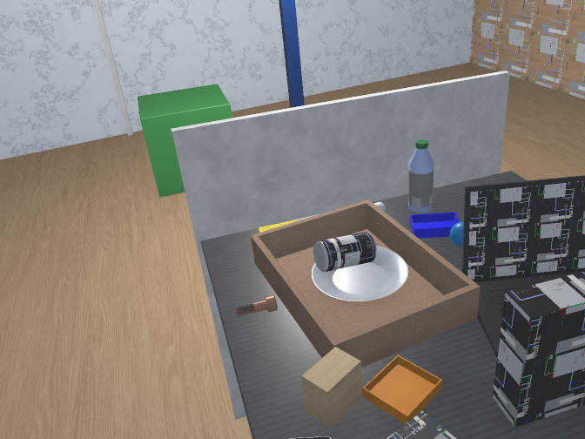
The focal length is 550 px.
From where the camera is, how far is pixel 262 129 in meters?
1.340

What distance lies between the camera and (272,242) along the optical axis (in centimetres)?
122.5

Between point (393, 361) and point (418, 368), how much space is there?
44mm

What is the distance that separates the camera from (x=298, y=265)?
1.218 metres

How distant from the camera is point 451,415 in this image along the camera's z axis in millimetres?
830

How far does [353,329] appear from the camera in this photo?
1.018m

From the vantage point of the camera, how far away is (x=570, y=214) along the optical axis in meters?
1.028

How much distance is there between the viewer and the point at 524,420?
0.796 m

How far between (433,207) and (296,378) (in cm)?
64.9

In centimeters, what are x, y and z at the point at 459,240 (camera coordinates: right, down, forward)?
(36.9, 4.7, 119.1)

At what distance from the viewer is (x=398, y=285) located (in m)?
1.090

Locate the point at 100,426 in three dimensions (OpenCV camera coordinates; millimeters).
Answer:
(-620, 670, 1813)

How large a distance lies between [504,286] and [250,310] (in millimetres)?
506

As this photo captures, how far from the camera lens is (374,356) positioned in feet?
3.078

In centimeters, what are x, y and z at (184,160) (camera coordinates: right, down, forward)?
(-25.6, -14.0, 132.5)

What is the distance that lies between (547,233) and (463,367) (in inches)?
13.11
